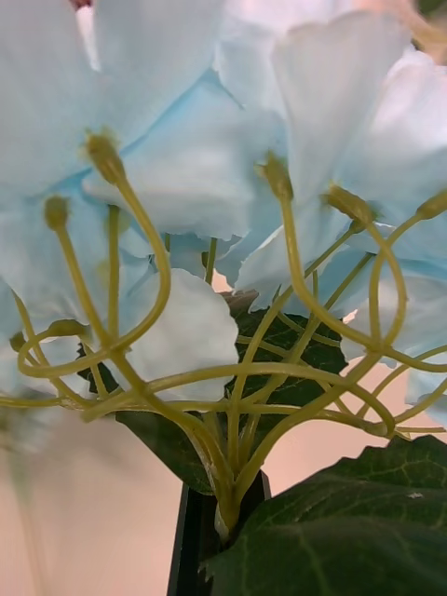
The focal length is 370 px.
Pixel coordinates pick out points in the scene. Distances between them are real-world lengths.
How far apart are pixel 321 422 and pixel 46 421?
0.712ft

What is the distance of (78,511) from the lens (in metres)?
0.286

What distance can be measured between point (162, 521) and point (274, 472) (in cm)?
9.4

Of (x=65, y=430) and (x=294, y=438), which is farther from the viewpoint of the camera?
(x=65, y=430)

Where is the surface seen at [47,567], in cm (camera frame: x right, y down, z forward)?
(-14.0, 22.0, 29.6)

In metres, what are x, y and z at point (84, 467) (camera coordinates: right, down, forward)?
(-0.105, 0.131, 0.284)

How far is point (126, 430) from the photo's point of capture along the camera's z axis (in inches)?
10.71

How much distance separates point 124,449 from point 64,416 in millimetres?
58

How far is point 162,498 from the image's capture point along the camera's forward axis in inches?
10.35

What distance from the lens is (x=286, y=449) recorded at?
23.6 cm

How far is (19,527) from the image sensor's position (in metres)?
0.305

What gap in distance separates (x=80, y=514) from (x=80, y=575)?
0.048m

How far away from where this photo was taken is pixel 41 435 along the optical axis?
0.977 ft

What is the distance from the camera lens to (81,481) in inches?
11.24

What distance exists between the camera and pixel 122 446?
273mm

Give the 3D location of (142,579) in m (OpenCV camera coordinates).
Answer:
(-0.057, 0.208, 0.268)

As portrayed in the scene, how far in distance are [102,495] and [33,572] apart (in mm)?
102

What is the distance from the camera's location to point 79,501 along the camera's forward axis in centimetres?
28.6

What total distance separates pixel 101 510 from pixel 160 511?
2.04 inches
